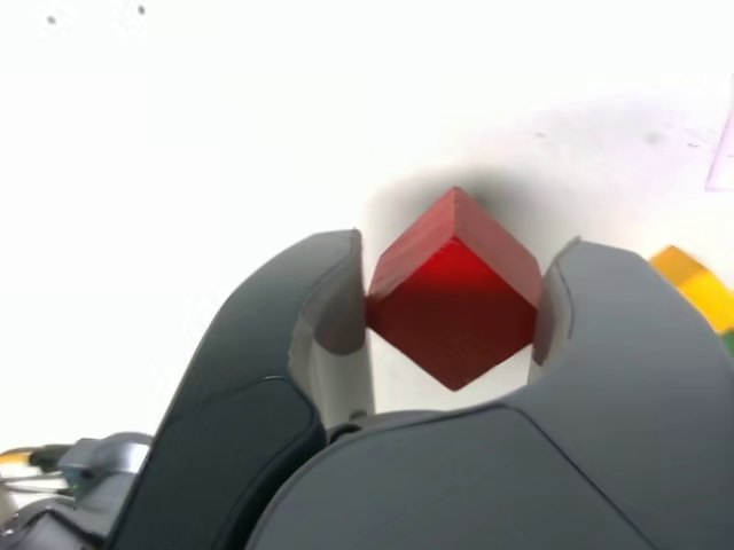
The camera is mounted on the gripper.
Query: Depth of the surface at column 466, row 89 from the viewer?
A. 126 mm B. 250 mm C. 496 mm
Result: B
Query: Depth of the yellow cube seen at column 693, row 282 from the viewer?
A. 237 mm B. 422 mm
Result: A
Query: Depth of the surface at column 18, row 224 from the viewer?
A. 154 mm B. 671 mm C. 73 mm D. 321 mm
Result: D
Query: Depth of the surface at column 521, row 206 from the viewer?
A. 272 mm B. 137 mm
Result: A
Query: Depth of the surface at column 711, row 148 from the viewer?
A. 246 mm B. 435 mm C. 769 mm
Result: A
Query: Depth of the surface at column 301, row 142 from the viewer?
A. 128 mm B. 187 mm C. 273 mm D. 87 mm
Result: C
